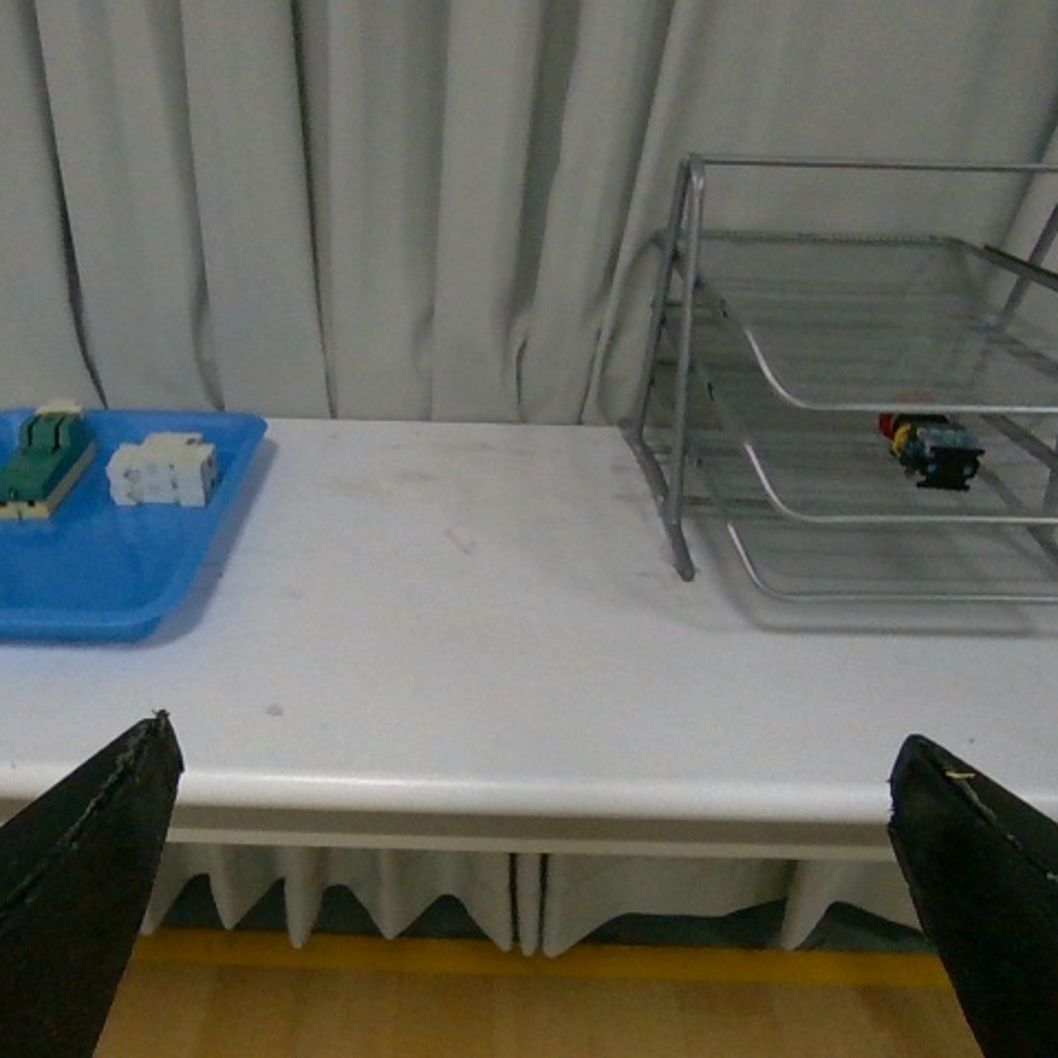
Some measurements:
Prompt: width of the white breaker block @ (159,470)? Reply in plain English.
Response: From the image, the width of the white breaker block @ (159,470) is estimated at 8.4 cm.

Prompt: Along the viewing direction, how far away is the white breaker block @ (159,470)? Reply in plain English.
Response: In this image, the depth of the white breaker block @ (159,470) is roughly 67.8 cm.

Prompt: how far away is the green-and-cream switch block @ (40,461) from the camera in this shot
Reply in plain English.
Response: The range from the camera to the green-and-cream switch block @ (40,461) is 69.4 cm.

